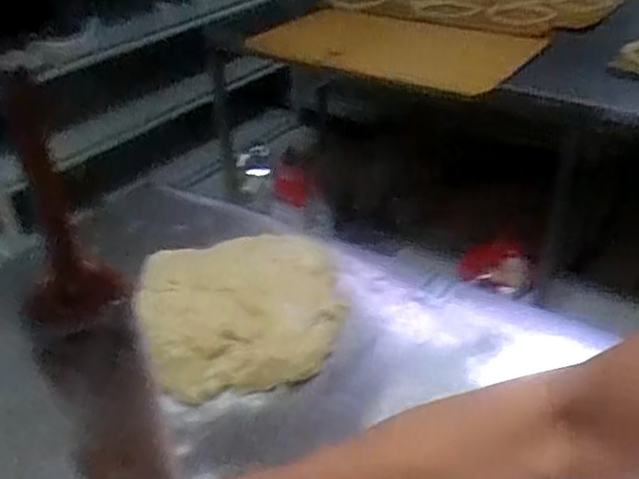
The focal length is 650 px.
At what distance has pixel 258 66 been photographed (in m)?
2.306

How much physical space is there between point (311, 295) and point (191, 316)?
140mm

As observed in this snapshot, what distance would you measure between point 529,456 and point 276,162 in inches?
68.59

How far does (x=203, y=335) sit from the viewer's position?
0.697 m

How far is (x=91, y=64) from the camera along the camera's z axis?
2.564m

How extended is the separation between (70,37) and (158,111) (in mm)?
417

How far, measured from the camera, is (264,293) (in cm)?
72.9

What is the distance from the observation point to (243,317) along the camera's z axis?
70.9cm

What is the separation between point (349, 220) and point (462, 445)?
72.48 inches

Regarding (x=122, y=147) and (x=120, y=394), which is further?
(x=122, y=147)

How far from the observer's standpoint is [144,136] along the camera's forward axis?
270.9cm

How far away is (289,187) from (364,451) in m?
1.733

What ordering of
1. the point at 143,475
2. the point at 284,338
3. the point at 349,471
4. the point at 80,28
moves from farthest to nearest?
the point at 80,28 → the point at 284,338 → the point at 143,475 → the point at 349,471

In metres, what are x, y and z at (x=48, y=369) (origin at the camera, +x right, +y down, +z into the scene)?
(-0.189, 0.091, 0.453)

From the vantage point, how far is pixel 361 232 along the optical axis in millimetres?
2227

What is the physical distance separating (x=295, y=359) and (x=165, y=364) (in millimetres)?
136

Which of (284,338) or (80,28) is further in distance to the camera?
(80,28)

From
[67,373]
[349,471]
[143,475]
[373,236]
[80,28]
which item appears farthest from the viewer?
[80,28]

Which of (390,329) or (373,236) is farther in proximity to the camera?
(373,236)

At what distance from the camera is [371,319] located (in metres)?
0.769

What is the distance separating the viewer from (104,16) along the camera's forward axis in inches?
98.37

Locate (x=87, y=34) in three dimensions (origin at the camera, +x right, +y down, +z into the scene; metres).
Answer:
(-0.887, -0.785, 2.486)

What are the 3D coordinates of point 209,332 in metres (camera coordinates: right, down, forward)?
(-0.118, 0.100, 0.699)
